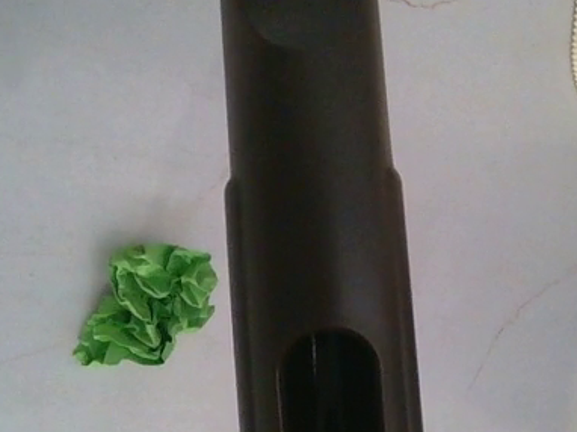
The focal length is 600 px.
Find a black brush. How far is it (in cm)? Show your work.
Pixel: (311, 225)
Endpoints: (231, 291), (408, 280)
Apparent size = √((408 - 231)² + (291 - 280)²) = 177 px
Actual size ≈ 2.3 cm
Depth = focal length × actual size / apparent size = 600 × 2.3 / 177 = 7.8 cm
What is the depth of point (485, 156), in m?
0.431
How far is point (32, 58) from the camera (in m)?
0.245
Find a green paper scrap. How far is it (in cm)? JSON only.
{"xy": [145, 308], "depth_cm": 27.2}
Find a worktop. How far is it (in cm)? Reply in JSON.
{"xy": [24, 104], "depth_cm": 24.6}
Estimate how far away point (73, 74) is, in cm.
25.5
